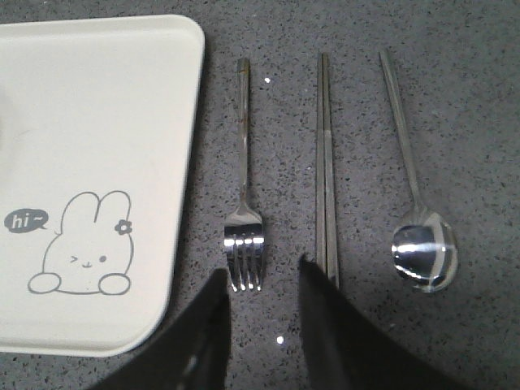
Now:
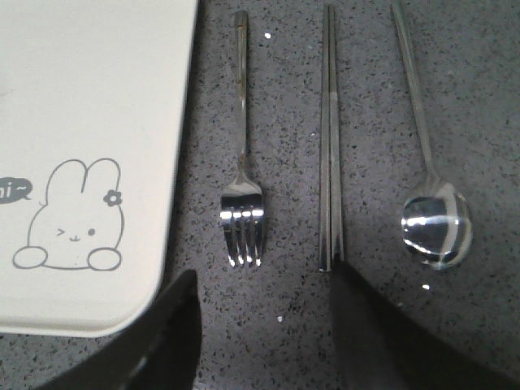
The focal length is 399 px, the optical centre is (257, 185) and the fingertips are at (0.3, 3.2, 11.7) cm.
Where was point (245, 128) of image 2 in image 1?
[247, 162]
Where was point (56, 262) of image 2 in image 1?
[69, 287]
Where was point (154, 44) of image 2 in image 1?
[164, 86]
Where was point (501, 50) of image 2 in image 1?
[480, 92]
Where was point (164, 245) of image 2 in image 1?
[171, 270]
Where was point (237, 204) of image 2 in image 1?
[239, 232]
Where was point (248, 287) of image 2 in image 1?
[249, 309]
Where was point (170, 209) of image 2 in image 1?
[176, 236]
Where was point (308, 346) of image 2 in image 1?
[305, 365]
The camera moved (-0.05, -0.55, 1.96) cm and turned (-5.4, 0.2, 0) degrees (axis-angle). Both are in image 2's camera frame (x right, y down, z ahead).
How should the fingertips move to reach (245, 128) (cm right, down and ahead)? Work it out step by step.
In image 1: (247, 162)
Lens distortion: small
Corrected for the turn = (247, 162) rotated by (5.4, -0.2, 0) degrees = (245, 124)
Shift in y = 124 − 128 = -4 px, too small to triangulate
Depth ≈ 25.5 cm
Right of the camera = (x − centre x) × depth / focal length = (245 − 257) × 25.5 / 399 = -0.8 cm
Down from the camera = (y − centre y) × depth / focal length = (128 − 185) × 25.5 / 399 = -3.6 cm
From the fingertips = (right, down, depth) − fingertips = (-0.8, -3.6, 25.5) − (0.3, 3.2, 11.7) = (-1.1, -6.8, 13.8) cm
Would the fingertips close on that exact spot? no
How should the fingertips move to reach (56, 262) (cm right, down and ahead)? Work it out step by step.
In image 1: (69, 287)
Lens distortion: small
Corrected for the turn = (69, 287) rotated by (5.4, -0.2, 0) degrees = (71, 248)
Shift in x = 71 − 56 = 15 px
Pixels from centre = 71 − 257 = -186 px
Depth = (focal length × move right − pixels from centre × move ahead) / shift = (399 × (-0.05) − (-186) × 1.96) / 15 = (-19.95 − (-364.56)) / 15 = 344.61 / 15 = 23.0 cm
Right of the camera = (x − centre x) × depth / focal length = (56 − 257) × 23.0 / 399 = -11.6 cm
Down from the camera = (y − centre y) × depth / focal length = (262 − 185) × 23.0 / 399 = 4.4 cm
From the fingertips = (right, down, depth) − fingertips = (-11.6, 4.4, 23.0) − (0.3, 3.2, 11.7) = (-11.9, 1.2, 11.3) cm
Would the fingertips close on that exact spot? no
